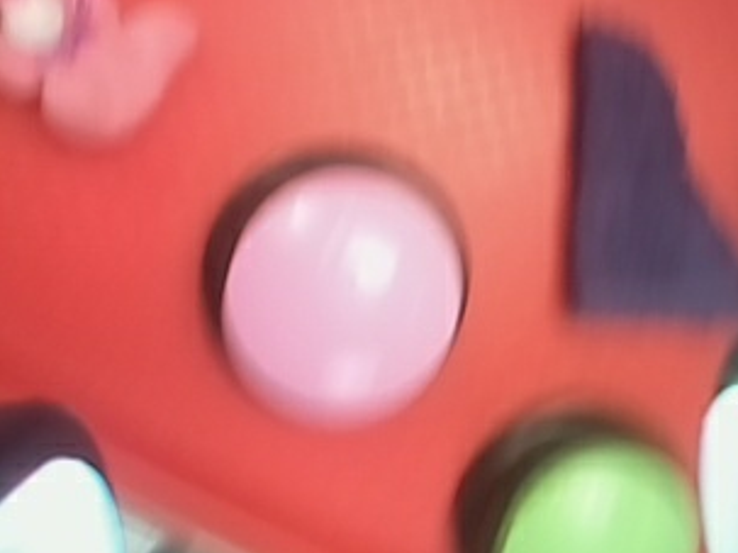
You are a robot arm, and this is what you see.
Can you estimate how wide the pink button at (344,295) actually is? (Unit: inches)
2.8 in
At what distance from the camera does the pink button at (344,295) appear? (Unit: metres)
0.238 m
